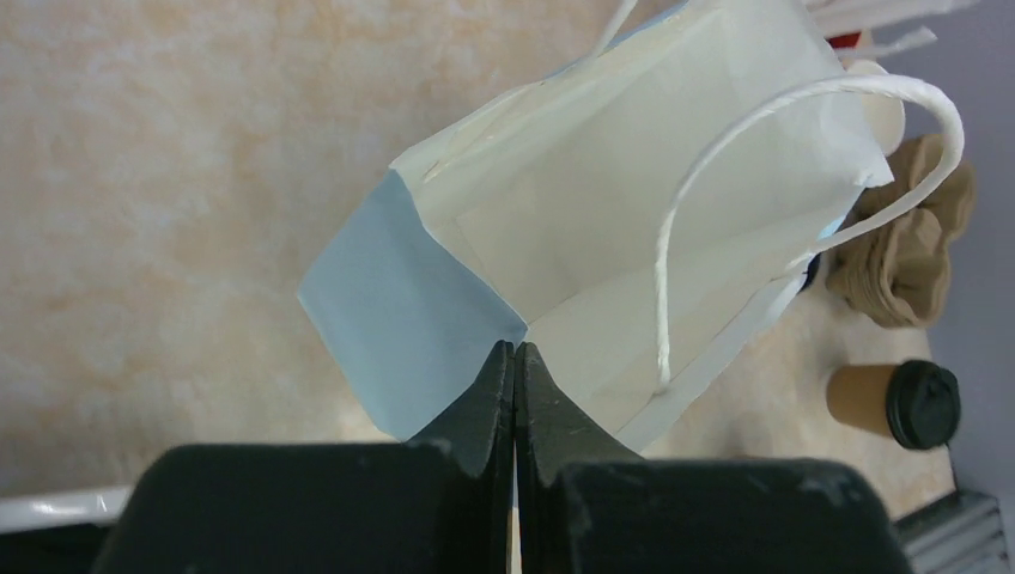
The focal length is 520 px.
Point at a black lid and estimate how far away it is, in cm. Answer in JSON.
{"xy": [921, 401], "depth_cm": 48.2}
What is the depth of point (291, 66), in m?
0.394
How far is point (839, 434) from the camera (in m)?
0.582
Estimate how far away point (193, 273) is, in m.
0.362
